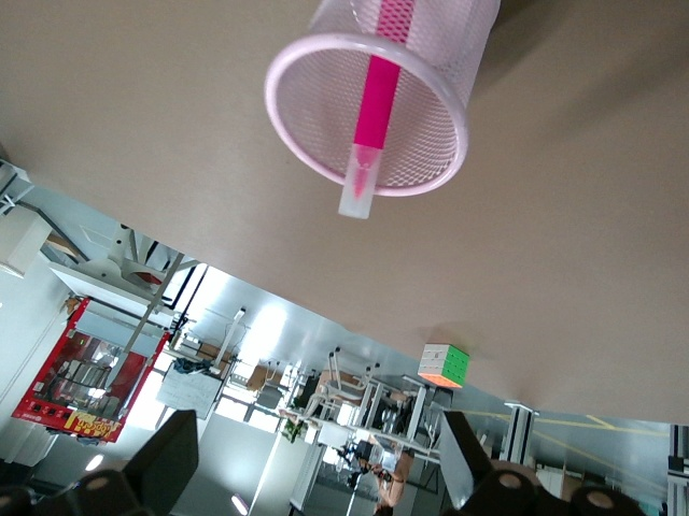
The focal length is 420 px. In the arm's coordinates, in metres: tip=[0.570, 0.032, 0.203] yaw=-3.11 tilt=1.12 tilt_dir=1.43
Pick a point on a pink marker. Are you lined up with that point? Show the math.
Pink marker: at (378, 96)
Spot straight below the gripper: (413, 150)
Offset right in the image: about -0.020 m
Offset up in the image: about 0.032 m
Image right, in the arm's axes = (cos(yaw), sin(yaw)) = (cos(-3.11), sin(-3.11)) = (-1.000, -0.032)
Image up, in the arm's axes = (-sin(yaw), cos(yaw)) = (0.032, -1.000)
Move = offset right * image right + offset up * image up = -0.020 * (-1.000, -0.032) + 0.032 * (0.032, -1.000) = (0.021, -0.031) m
New position = tip + move = (0.570, 0.032) + (0.021, -0.031) = (0.591, 0.001) m
Distance to move = sqrt(0.021^2 + (-0.031)^2) = 0.037 m
Lined up (within 0.02 m)? 0.037 >= 0.02, so no
